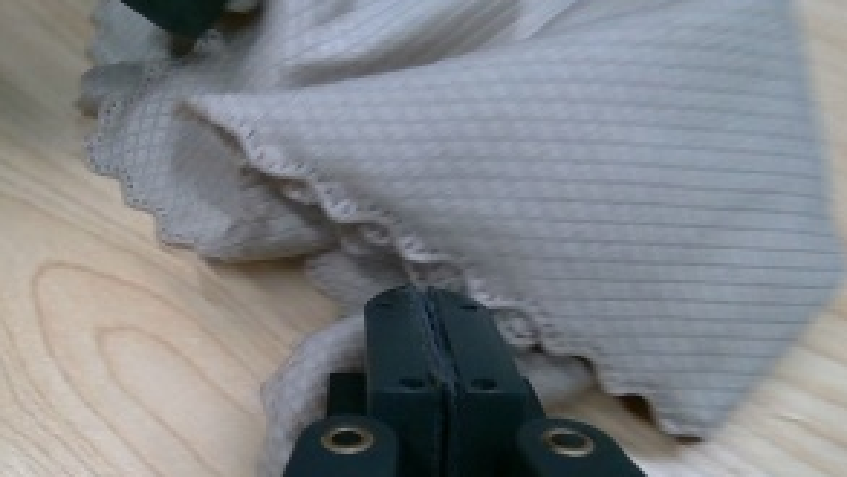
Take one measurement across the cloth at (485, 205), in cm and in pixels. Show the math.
True size ~ 12.0 cm
Endpoints: (161, 236), (826, 174)
Apparent size = sqrt((826 - 161)**2 + (236 - 174)**2) = 668 px
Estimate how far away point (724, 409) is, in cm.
11.1
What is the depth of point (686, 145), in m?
0.088
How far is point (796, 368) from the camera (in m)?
0.124
